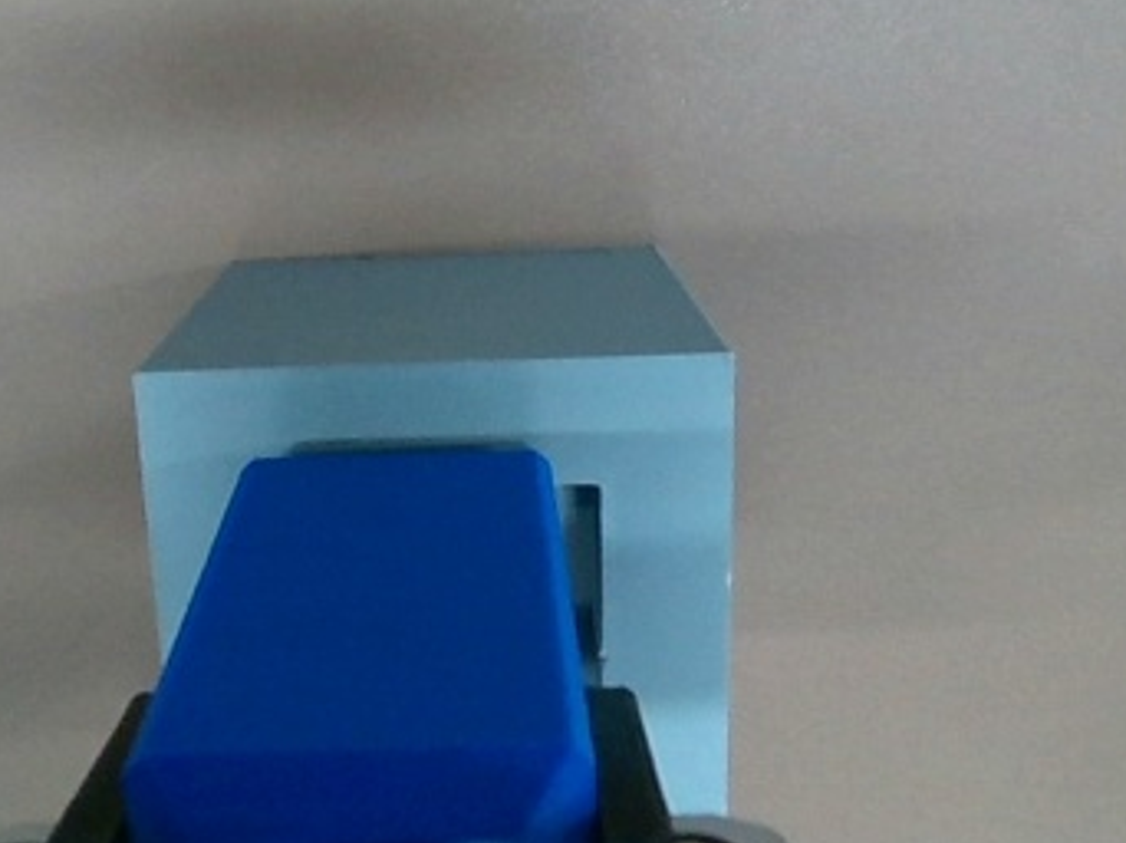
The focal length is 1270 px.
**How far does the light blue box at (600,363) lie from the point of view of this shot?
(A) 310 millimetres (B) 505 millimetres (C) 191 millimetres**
C

